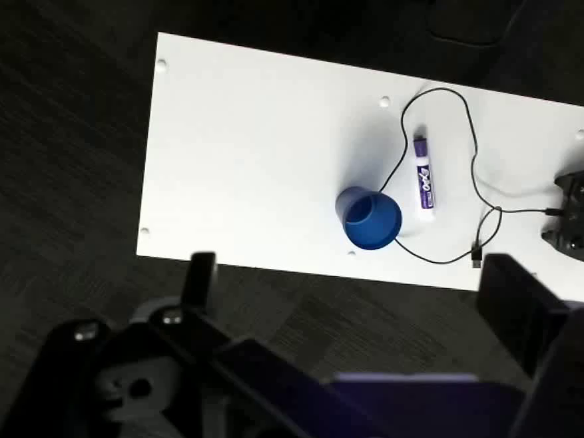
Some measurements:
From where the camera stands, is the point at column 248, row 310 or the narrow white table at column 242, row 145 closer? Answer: The narrow white table at column 242, row 145 is in front.
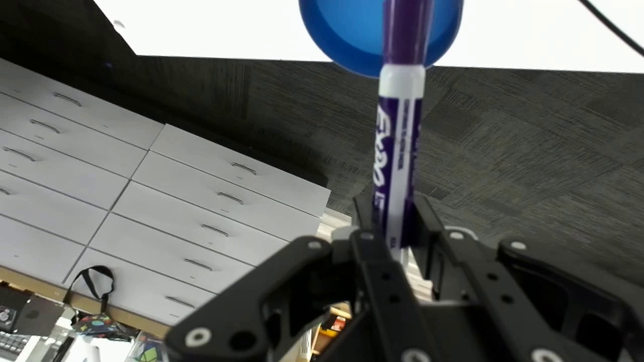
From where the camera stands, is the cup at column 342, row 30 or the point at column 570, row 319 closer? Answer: The point at column 570, row 319 is in front.
